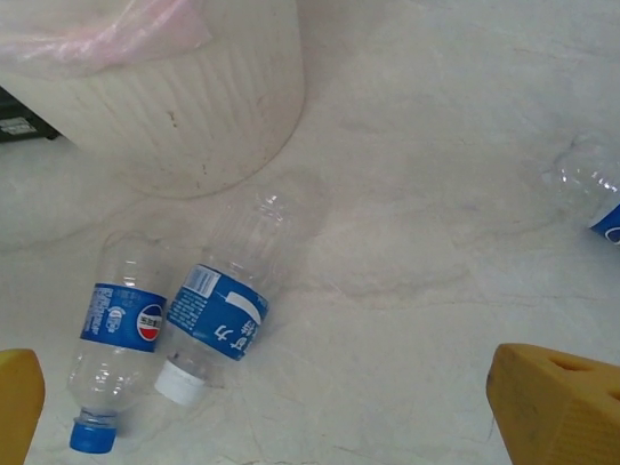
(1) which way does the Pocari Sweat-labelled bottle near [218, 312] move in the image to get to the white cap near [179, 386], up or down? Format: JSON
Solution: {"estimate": "down"}
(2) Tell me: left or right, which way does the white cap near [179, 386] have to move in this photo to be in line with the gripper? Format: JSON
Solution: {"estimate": "right"}
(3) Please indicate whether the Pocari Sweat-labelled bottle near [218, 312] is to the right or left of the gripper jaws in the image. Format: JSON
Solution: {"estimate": "left"}
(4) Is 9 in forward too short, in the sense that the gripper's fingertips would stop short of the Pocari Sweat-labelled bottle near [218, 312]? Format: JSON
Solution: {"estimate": false}
